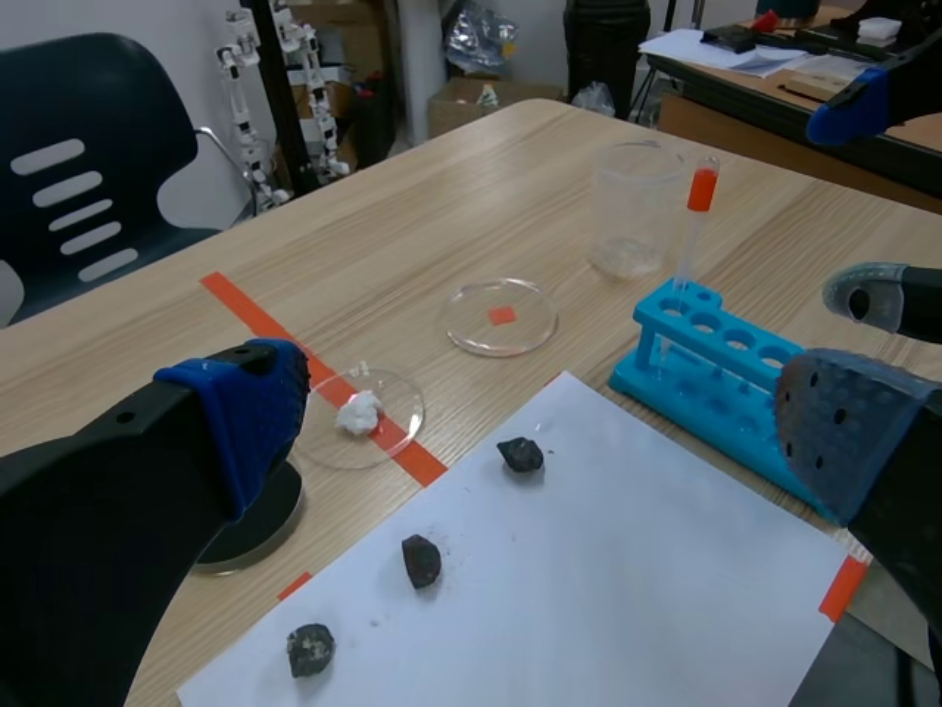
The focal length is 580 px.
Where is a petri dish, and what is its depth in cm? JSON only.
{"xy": [498, 317], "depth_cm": 46.9}
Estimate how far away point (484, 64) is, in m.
2.397
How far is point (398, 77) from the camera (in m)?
2.432
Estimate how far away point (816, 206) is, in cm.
57.0
